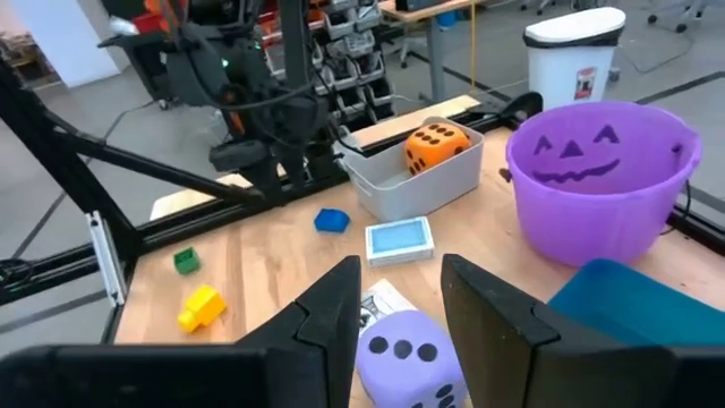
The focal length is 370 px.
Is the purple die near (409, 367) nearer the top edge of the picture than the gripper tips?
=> No.
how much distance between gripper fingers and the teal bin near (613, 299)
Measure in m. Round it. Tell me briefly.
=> Looks like 0.36 meters.
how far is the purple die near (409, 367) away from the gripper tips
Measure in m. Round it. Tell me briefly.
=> About 0.22 meters straight-line.
